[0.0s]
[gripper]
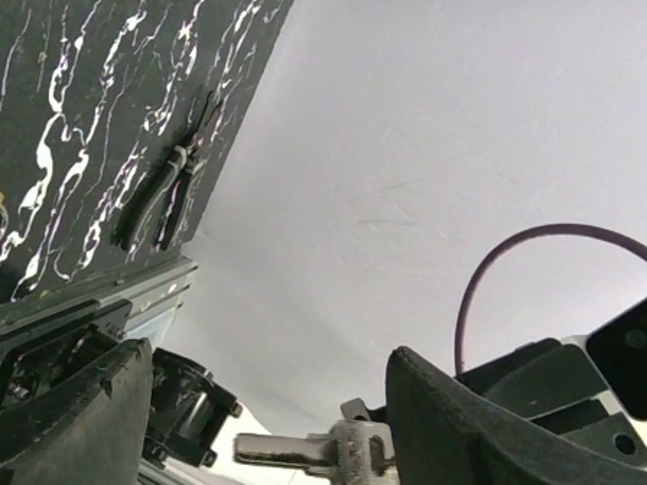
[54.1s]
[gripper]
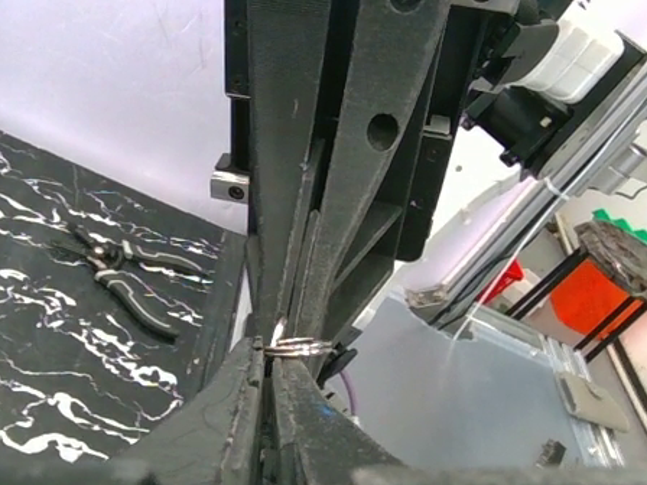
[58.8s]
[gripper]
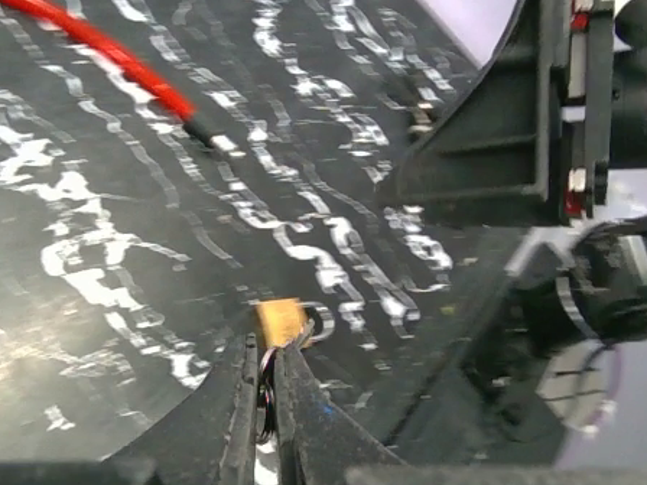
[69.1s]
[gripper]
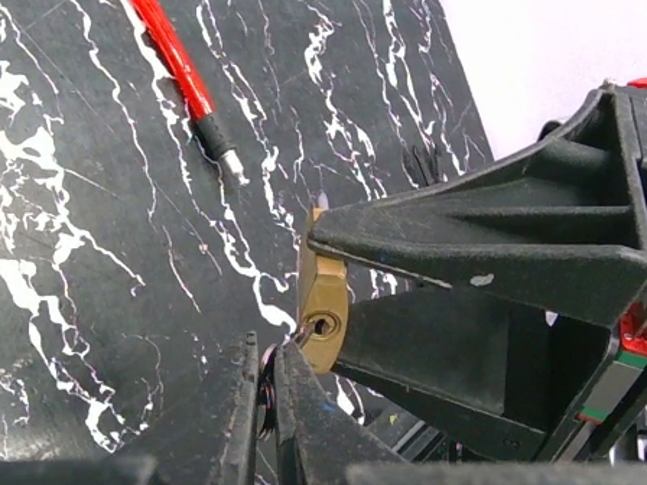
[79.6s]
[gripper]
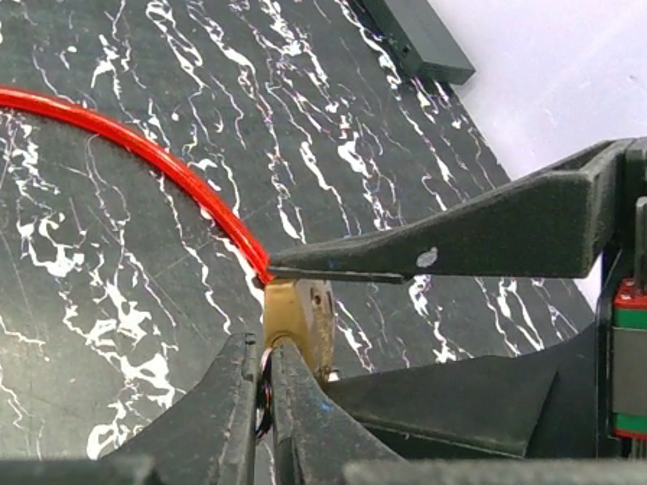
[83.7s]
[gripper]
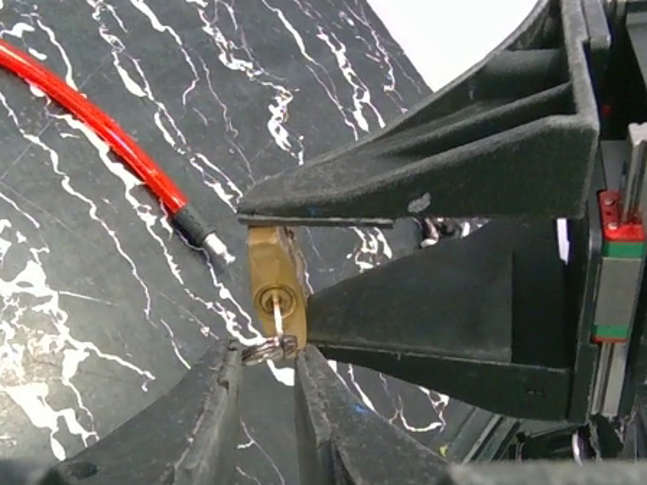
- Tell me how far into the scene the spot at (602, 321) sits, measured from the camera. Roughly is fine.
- roughly 15 cm
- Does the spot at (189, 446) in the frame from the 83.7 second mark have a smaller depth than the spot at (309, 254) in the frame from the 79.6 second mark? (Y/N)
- Y
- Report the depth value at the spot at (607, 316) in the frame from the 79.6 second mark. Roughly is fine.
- roughly 13 cm
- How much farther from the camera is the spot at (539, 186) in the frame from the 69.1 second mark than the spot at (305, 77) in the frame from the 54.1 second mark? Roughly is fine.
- 3 cm
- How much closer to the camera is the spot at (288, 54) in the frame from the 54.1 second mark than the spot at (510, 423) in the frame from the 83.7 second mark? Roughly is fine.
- 36 cm
